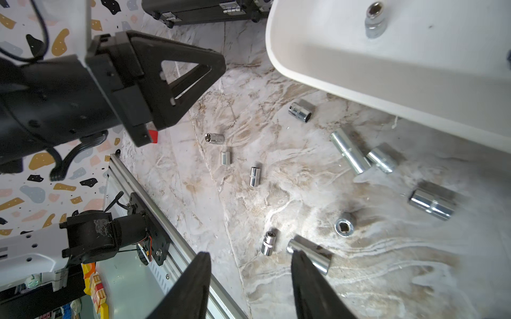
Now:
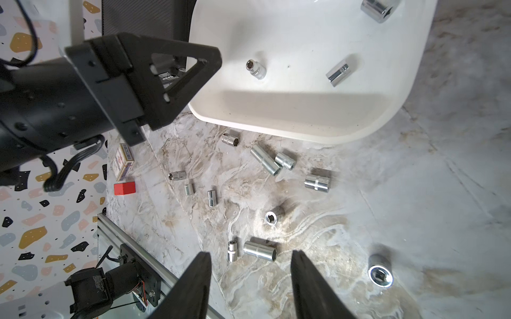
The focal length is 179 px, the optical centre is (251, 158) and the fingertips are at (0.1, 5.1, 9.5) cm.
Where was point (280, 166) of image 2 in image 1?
[371, 164]
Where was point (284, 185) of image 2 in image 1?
[365, 190]
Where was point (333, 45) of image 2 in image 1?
out of view
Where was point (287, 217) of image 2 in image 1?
[358, 229]
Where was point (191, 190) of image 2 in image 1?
[228, 160]
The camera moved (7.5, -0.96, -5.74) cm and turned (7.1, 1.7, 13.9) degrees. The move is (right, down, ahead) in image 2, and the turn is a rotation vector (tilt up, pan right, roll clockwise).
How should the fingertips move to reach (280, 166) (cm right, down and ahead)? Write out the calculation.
Match in image 1: (371, 164)
Lens distortion: small
With the camera's turn undone = (371, 164) rotated by (-7.1, -1.7, -13.9) degrees = (364, 158)
Parallax in x = 364 − 280 = 84 px
Pixels from centre = 364 − 251 = 113 px
Depth = (focal length × move right − pixels from centre × move ahead) ÷ parallax = (179 × 7.5 − 113 × (-5.74)) ÷ 84 = (1342.5 − (-648.62)) ÷ 84 = 1991.12 ÷ 84 = 23.7 cm
Right of the camera ≈ 3.7 cm
Down from the camera ≈ 1.0 cm
From the fingertips = (right, down, depth) − fingertips = (3.7, 1.0, 23.7) − (0.1, 5.1, 9.5) = (3.6, -4.1, 14.2) cm
Is that point where the fingertips would close? no
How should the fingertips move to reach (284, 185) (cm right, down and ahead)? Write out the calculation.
Match in image 1: (365, 190)
Lens distortion: small
With the camera's turn undone = (365, 190) rotated by (-7.1, -1.7, -13.9) degrees = (367, 184)
Parallax in x = 367 − 284 = 83 px
Pixels from centre = 367 − 251 = 116 px
Depth = (focal length × move right − pixels from centre × move ahead) ÷ parallax = (179 × 7.5 − 116 × (-5.74)) ÷ 83 = (1342.5 − (-665.84)) ÷ 83 = 2008.34 ÷ 83 = 24.2 cm
Right of the camera ≈ 4.3 cm
Down from the camera ≈ 3.4 cm
From the fingertips = (right, down, depth) − fingertips = (4.3, 3.4, 24.2) − (0.1, 5.1, 9.5) = (4.2, -1.7, 14.7) cm
Is that point where the fingertips would close? no
